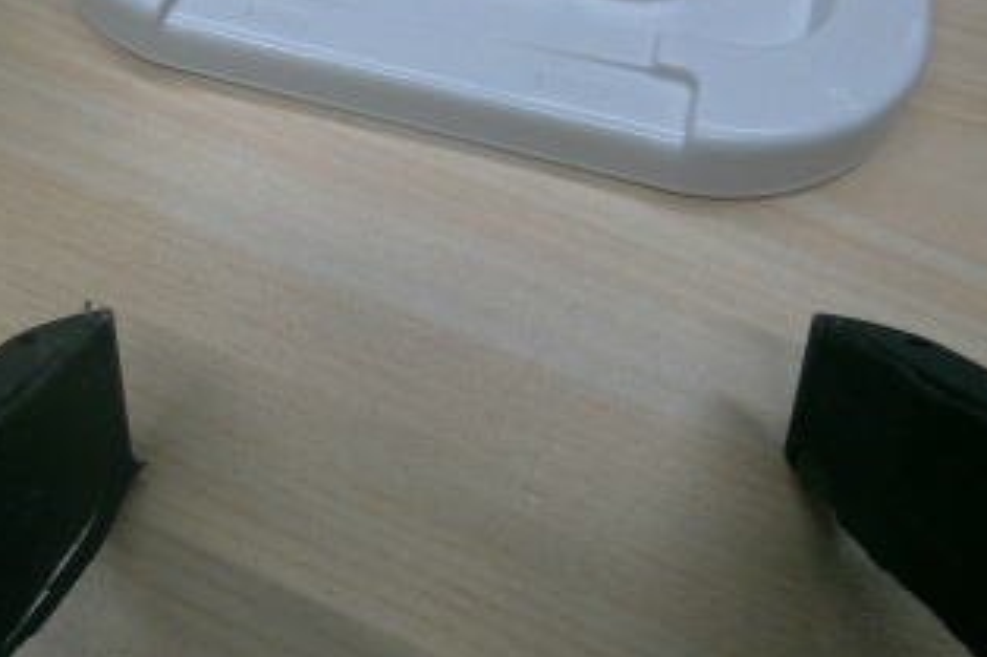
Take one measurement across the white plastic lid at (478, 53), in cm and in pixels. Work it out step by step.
Physical size ≈ 13.9 cm
Edge pixels: (136, 53), (925, 53)
Size in pixels = 925 - 136 = 789 px
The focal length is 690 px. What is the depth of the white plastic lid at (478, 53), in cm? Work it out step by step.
Depth = focal length * physical size / size in pixels = 690 * 13.9 / 789 = 12.2 cm
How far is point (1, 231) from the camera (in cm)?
11.4
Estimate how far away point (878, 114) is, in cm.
11.0
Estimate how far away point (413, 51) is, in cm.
11.8
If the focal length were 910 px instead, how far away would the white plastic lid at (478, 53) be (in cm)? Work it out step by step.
Depth = focal length * physical size / size in pixels = 910 * 13.9 / 789 = 16.0 cm
